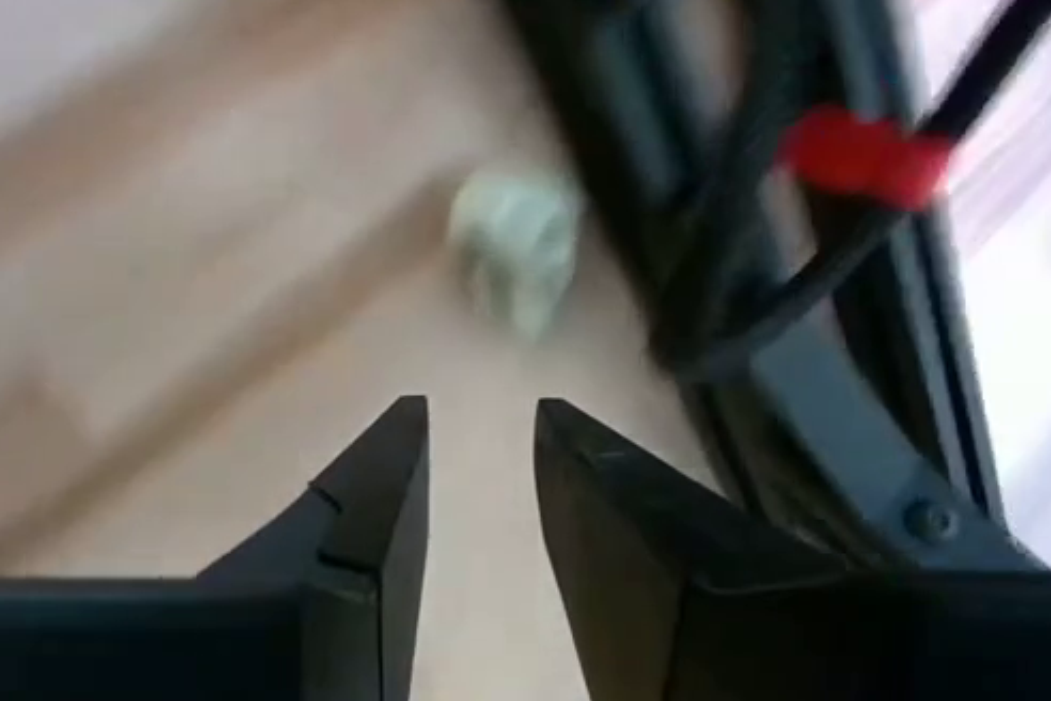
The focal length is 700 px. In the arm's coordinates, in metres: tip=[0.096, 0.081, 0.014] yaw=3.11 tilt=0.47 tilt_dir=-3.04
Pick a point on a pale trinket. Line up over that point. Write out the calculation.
Pale trinket: at (515, 253)
Spot straight below the gripper: (419, 374)
Error right in the image ≈ 0.020 m
Error up in the image ≈ 0.022 m
Image right, in the arm's axes = (cos(yaw), sin(yaw)) = (cos(3.11), sin(3.11)) = (-1.000, 0.032)
Image up, in the arm's axes = (-sin(yaw), cos(yaw)) = (-0.032, -1.000)
Move = error right * image right + error up * image up = 0.020 * (-1.000, 0.032) + 0.022 * (-0.032, -1.000) = (-0.021, -0.021) m
Target = tip + move = (0.096, 0.081) + (-0.021, -0.021) = (0.075, 0.060) m
Distance to move = sqrt((-0.021)^2 + (-0.021)^2) = 0.030 m
Lined up before the move (within 0.02 m)? 0.030 >= 0.02, so no
